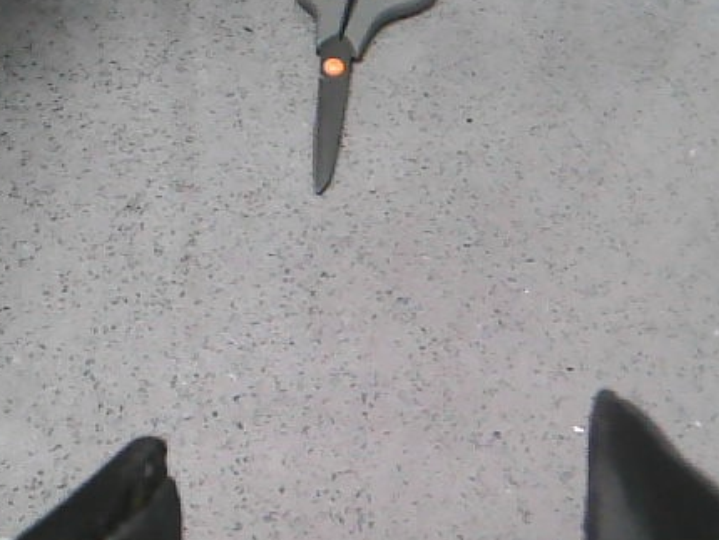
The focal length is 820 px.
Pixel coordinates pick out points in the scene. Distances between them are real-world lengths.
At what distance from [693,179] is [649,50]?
10.0 cm

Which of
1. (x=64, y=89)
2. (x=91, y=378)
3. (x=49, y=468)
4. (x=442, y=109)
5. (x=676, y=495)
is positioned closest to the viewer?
(x=676, y=495)

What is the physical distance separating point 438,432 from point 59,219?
6.97 inches

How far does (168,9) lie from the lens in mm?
434

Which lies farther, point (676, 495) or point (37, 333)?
point (37, 333)

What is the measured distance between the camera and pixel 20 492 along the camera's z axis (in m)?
0.274

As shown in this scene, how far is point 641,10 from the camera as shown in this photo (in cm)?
48.9

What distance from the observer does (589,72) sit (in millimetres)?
447

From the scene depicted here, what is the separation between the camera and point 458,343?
12.98 inches

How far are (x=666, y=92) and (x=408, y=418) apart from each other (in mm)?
251

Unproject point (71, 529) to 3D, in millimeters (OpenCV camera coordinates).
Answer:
(-30, 27, 87)

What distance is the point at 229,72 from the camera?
41.0 cm

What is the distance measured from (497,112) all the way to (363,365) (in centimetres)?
16.8

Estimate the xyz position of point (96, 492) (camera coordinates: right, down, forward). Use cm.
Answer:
(-3.0, 2.5, 9.5)

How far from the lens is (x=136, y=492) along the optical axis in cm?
9.7

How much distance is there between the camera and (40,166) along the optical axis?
358mm

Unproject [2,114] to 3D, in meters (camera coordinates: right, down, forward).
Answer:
(-0.160, -0.070, 0.374)

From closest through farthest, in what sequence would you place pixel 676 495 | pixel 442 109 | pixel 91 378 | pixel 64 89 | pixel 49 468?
pixel 676 495
pixel 49 468
pixel 91 378
pixel 64 89
pixel 442 109

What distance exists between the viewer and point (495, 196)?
15.01 inches

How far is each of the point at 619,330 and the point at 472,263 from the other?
6.7 centimetres

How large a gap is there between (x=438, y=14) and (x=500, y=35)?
0.121 feet

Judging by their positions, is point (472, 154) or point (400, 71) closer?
point (472, 154)

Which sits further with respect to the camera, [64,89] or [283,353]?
[64,89]
